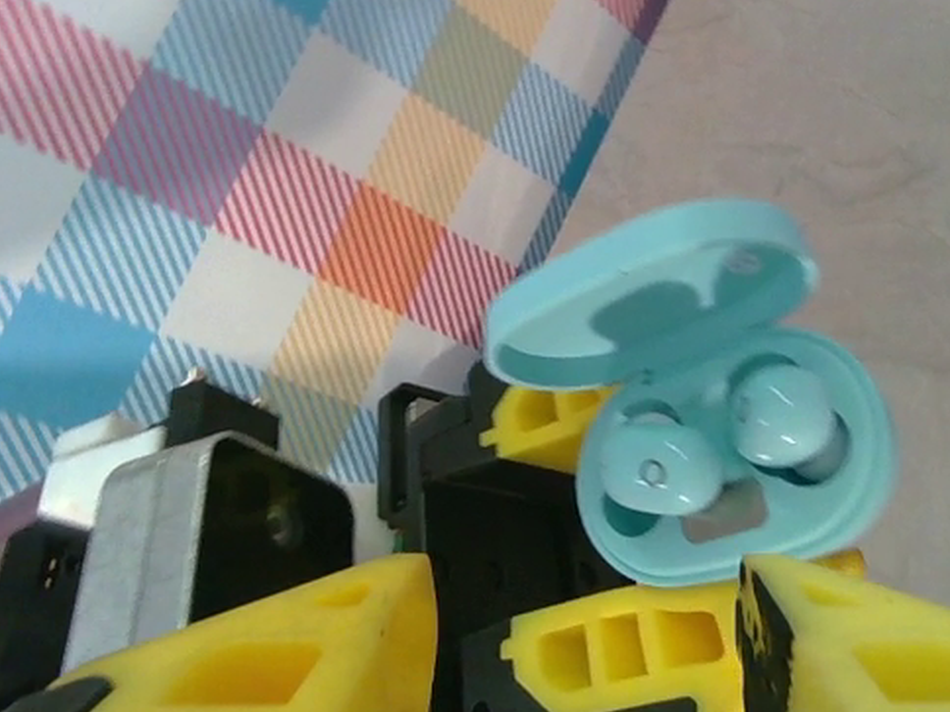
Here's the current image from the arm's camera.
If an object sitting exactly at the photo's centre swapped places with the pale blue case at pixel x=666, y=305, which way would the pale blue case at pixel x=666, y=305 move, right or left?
Left.
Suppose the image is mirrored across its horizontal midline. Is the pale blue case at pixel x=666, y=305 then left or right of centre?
Right.
